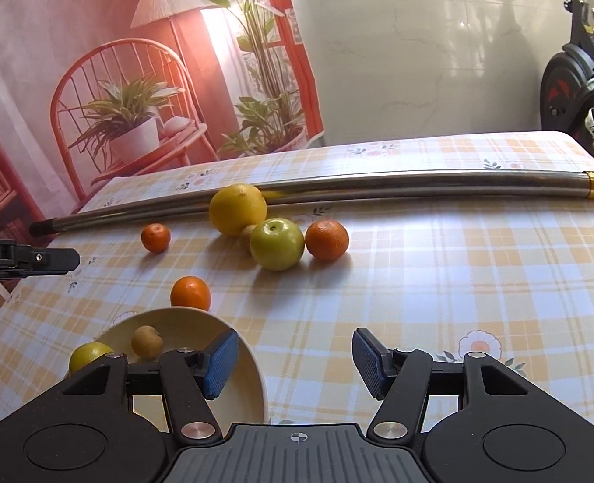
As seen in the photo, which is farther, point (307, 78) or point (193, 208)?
point (307, 78)

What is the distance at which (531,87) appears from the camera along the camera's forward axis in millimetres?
1029

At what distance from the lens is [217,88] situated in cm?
89.7

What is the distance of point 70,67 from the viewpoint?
56.4 cm

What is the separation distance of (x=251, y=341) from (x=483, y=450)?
21.6 cm

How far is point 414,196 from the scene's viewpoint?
1.048ft

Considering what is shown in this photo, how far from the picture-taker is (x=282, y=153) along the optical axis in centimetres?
50.5

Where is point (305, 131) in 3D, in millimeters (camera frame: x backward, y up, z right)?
(-1204, 422, 33)

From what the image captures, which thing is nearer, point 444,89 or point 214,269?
point 214,269

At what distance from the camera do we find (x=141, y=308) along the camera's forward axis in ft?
0.997

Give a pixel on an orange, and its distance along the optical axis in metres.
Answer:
(190, 293), 0.261 metres

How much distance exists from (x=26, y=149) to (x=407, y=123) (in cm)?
138.3

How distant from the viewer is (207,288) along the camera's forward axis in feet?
0.900

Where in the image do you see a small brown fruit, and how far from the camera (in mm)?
[146, 341], 234 mm

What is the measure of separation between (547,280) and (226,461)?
0.267m

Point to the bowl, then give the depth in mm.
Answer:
[246, 394], 198 mm

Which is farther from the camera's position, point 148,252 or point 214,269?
point 148,252

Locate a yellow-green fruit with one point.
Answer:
(89,354)

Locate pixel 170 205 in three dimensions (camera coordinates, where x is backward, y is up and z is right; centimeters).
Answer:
(-41.1, 4.9, -16.8)

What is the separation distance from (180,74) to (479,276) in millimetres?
889

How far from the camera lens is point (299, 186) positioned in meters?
0.353
